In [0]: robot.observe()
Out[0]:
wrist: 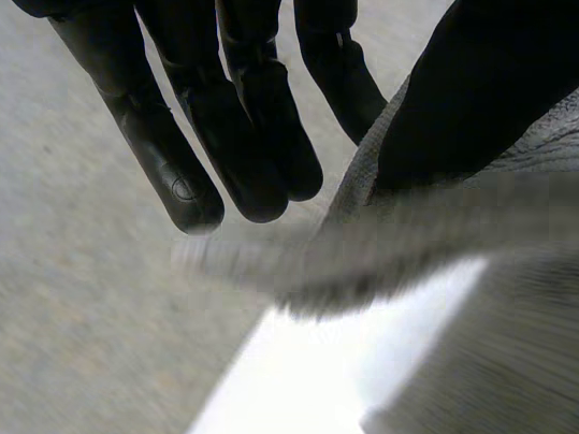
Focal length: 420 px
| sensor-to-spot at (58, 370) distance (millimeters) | 478 |
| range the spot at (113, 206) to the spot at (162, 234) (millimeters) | 65 |
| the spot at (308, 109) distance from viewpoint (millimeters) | 585 |
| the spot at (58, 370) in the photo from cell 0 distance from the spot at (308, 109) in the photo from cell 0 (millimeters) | 443 |
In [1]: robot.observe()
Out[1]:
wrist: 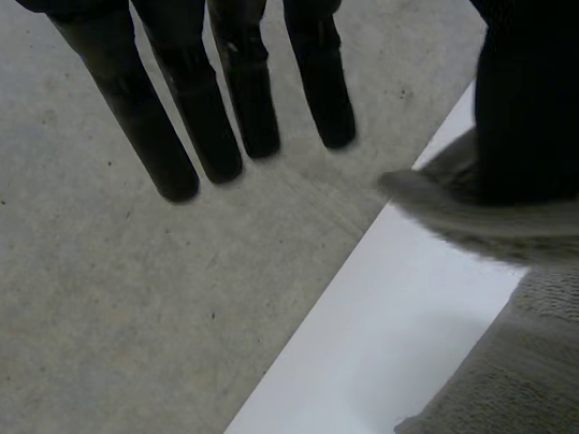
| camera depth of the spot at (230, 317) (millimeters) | 545 |
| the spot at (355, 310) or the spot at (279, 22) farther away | spot at (279, 22) |
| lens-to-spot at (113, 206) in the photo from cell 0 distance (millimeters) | 505 |
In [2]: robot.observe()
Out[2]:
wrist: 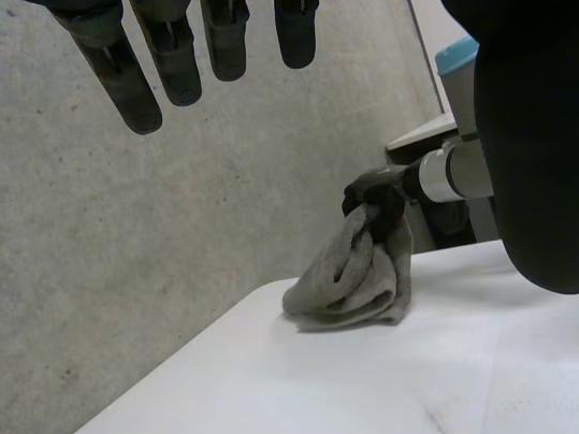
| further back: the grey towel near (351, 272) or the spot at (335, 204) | spot at (335, 204) |
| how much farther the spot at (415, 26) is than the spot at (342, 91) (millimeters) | 868 |
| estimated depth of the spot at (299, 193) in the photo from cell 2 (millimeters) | 1164 |
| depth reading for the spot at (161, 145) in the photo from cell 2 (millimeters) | 827 |
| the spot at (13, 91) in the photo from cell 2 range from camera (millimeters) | 635 |
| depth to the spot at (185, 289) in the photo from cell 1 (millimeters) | 536 |
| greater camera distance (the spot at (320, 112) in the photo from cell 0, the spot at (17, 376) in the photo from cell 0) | spot at (320, 112) in the photo from cell 0 |
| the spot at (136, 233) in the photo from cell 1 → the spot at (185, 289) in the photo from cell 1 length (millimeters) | 91 |
